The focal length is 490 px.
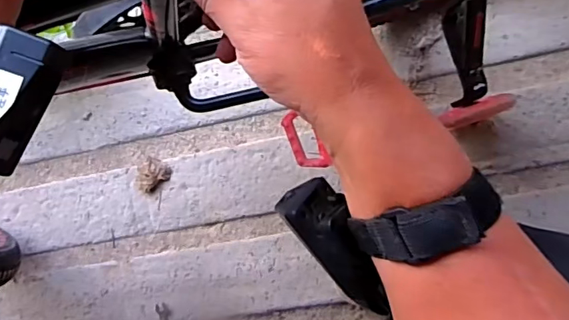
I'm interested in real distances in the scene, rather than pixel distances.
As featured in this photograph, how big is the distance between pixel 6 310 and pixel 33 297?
5.5 cm

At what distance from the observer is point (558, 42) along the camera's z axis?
0.746 metres

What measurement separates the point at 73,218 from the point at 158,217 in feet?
0.504

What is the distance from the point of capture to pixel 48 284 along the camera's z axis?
829 mm

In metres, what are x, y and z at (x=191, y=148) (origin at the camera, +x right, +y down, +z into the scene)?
(-0.156, -0.019, 0.807)

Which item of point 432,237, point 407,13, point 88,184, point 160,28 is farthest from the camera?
point 88,184

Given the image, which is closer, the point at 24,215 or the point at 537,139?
the point at 537,139

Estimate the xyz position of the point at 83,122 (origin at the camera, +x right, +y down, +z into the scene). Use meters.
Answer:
(-0.348, -0.066, 0.820)

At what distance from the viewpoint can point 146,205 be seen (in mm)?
809

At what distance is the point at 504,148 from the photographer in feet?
2.476

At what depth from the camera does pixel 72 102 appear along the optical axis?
0.818 meters

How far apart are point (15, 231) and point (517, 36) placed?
862mm

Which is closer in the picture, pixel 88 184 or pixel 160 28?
pixel 160 28

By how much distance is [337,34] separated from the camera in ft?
0.756

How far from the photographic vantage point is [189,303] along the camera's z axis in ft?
2.635

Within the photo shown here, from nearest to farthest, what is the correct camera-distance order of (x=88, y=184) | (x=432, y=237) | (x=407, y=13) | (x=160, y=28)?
(x=432, y=237)
(x=160, y=28)
(x=407, y=13)
(x=88, y=184)

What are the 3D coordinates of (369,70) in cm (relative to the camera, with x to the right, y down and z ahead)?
(3.9, -4.2, 23.3)

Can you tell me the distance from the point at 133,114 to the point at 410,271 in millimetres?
652

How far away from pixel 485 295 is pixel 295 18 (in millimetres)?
149

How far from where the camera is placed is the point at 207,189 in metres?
0.791

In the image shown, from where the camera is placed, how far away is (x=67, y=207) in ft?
2.713

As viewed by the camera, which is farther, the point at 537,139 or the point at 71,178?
the point at 71,178

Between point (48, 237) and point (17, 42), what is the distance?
698 millimetres
